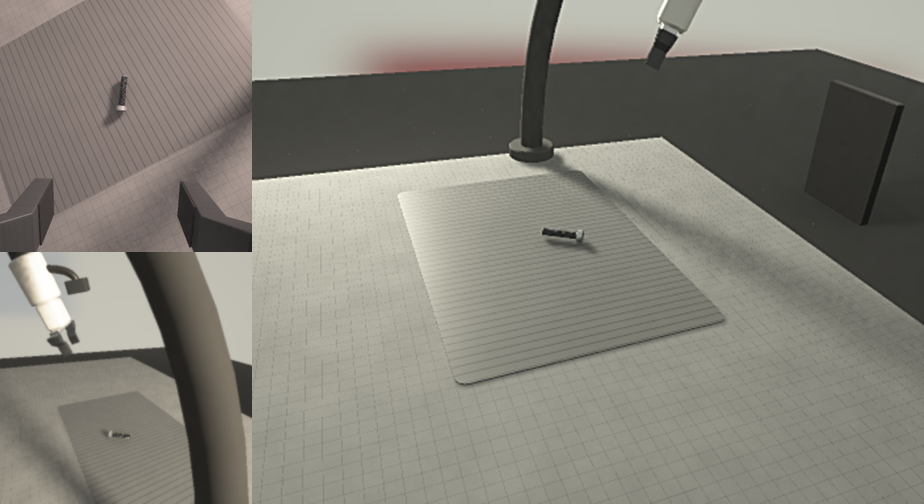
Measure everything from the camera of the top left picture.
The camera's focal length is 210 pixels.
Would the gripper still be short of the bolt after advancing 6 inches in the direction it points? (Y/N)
Y

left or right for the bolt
right

